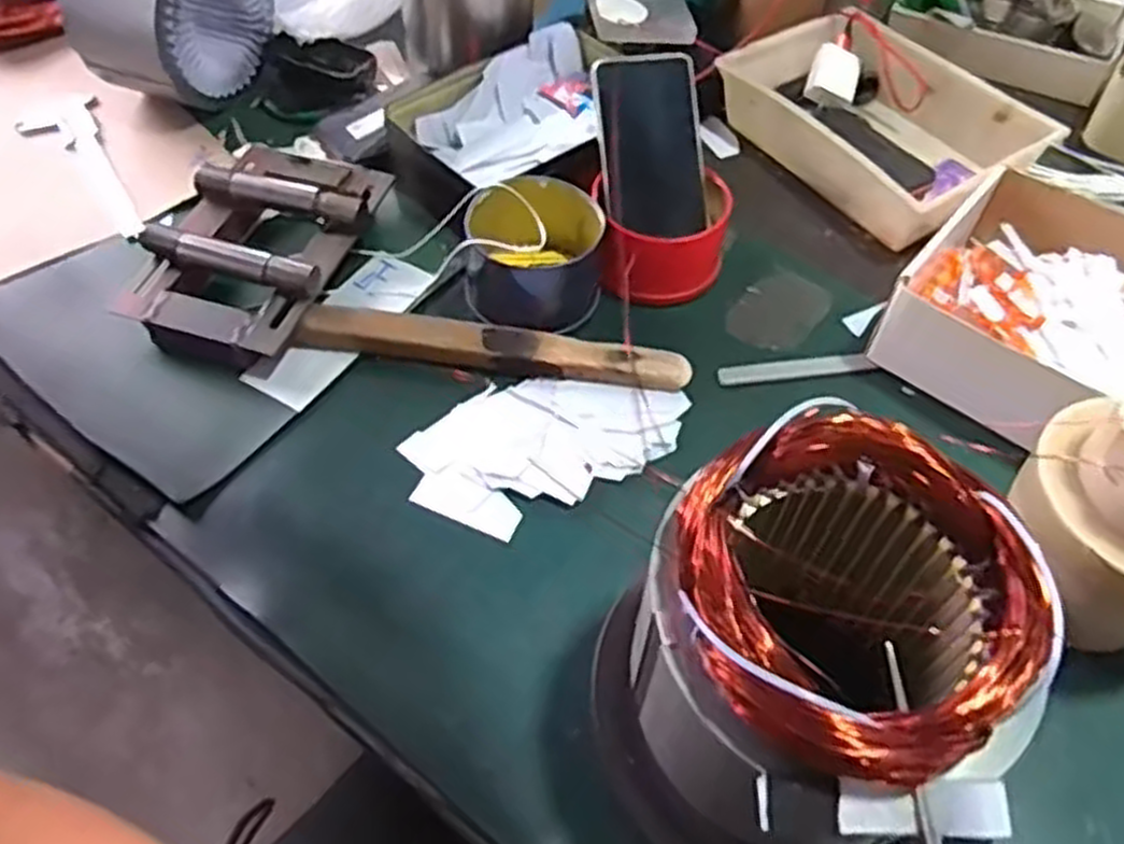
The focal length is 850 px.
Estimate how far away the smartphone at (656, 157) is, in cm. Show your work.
Edges: (642, 54), (661, 238)
Real size across the view: about 13.8 cm
Size in pixels = sqrt((661 - 642)^2 + (238 - 54)^2) = 185 px
Depth = focal length * real size / size in pixels = 850 * 13.8 / 185 = 63.4 cm
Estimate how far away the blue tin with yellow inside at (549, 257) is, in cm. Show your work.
Edges: (534, 176), (534, 330)
Real size across the view: about 11.0 cm
Size in pixels = 330 - 176 = 154 px
Depth = focal length * real size / size in pixels = 850 * 11.0 / 154 = 60.7 cm
